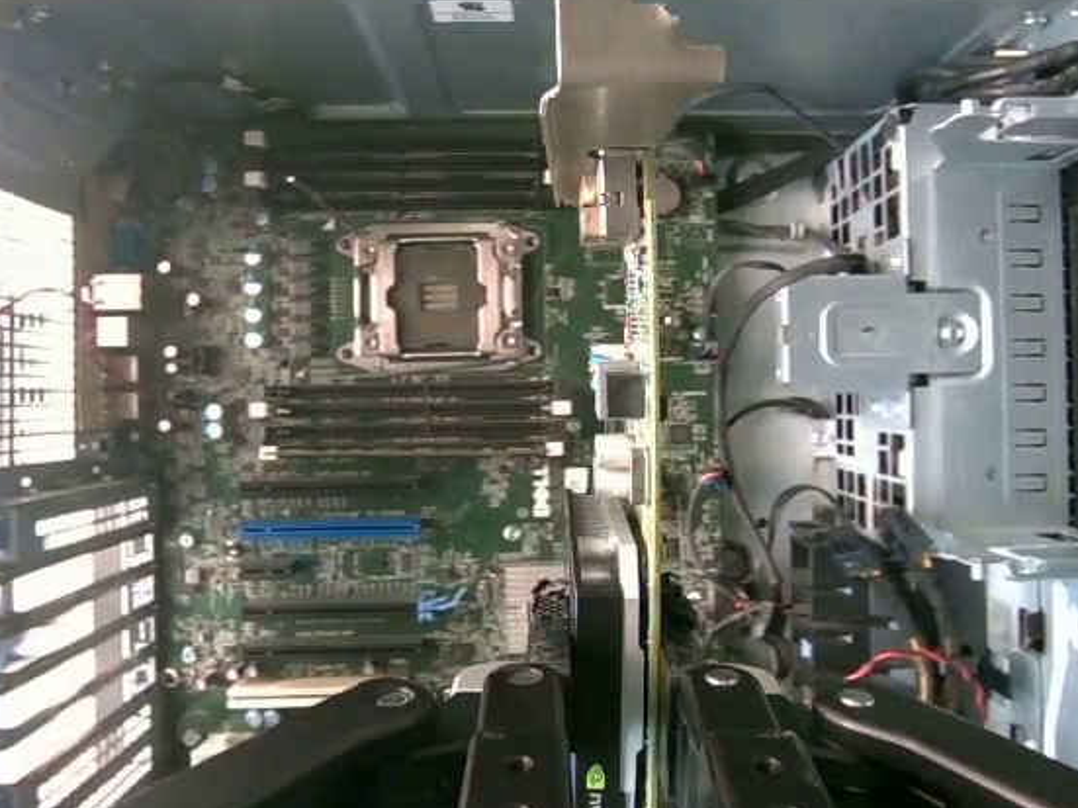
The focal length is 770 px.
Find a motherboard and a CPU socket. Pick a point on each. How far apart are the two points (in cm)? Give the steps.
Motherboard: pixel (396, 384), depth ≈ 38.9 cm
CPU socket: pixel (441, 290), depth ≈ 39.1 cm
Difference across the image ≈ 5.3 cm
Depth difference = 39.1 - 38.9 = 0.2 cm
Distance = √(difference across the image² + depth difference²) = √(5.3² + 0.2²) = 5.3 cm
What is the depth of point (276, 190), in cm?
38.7
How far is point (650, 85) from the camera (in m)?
0.125
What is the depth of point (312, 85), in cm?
35.8
